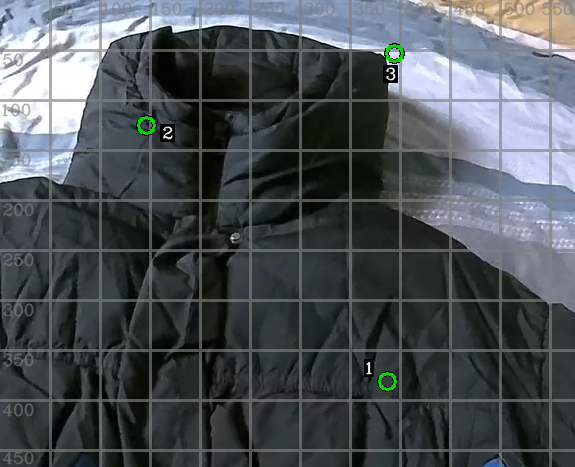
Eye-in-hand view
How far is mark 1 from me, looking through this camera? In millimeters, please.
256
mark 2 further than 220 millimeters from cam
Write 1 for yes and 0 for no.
1
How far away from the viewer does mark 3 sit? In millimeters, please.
663
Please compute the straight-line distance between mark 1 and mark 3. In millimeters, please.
570
